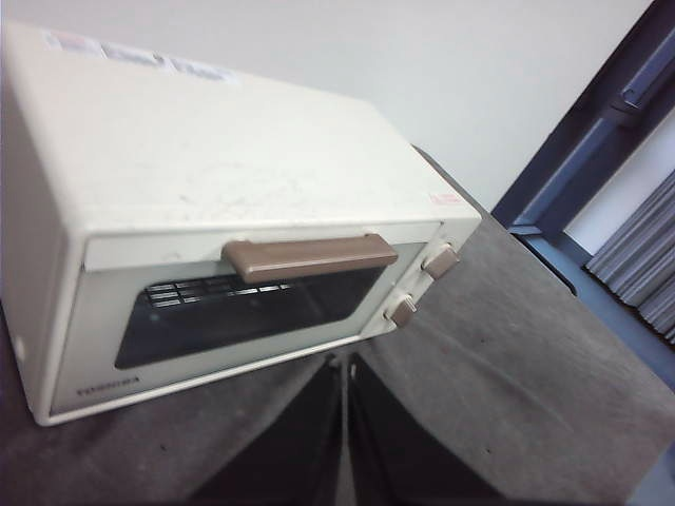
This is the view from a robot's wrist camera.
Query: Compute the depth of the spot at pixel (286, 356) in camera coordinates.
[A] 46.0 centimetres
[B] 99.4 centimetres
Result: A
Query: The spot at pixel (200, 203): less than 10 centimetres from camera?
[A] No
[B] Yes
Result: A
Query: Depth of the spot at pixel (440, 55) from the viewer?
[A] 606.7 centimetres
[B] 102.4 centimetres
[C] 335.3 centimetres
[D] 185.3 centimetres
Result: B
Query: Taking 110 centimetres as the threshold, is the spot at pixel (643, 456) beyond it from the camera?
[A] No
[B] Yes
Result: A
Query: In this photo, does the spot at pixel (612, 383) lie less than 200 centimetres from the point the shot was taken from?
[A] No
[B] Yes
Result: B
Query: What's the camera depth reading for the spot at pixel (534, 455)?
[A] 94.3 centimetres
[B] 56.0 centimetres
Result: B
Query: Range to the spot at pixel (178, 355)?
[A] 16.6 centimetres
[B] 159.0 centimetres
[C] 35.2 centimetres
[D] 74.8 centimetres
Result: C
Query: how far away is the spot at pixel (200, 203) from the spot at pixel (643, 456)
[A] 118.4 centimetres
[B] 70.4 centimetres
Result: B
